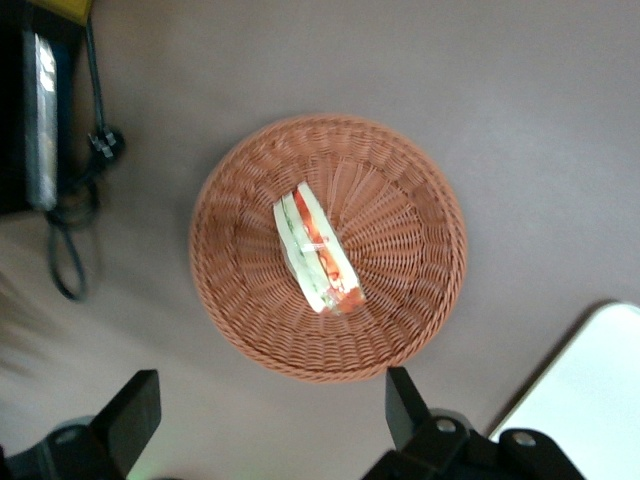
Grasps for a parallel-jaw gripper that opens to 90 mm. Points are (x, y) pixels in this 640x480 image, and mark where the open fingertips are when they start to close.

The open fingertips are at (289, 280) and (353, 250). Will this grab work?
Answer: Yes

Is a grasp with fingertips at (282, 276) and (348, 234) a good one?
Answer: Yes

